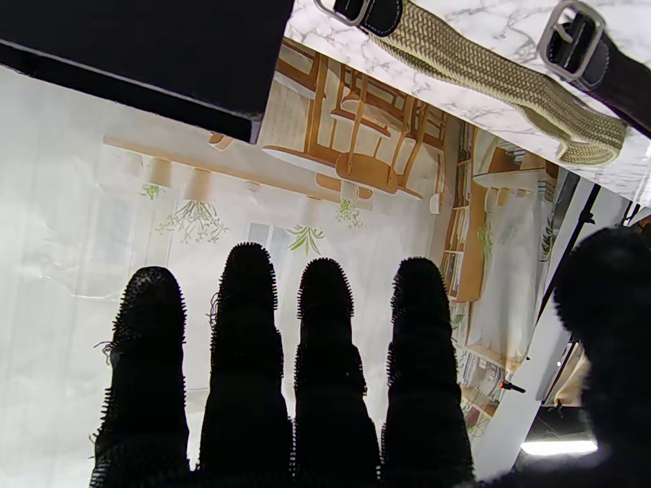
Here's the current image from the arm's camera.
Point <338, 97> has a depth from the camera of 26.7 in.
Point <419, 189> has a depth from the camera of 34.0 in.
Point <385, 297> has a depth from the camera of 33.6 in.
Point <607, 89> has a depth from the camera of 11.3 in.
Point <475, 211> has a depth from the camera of 41.7 in.
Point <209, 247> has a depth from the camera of 23.6 in.
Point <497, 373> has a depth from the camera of 52.9 in.
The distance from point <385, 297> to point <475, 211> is 16.3 in.
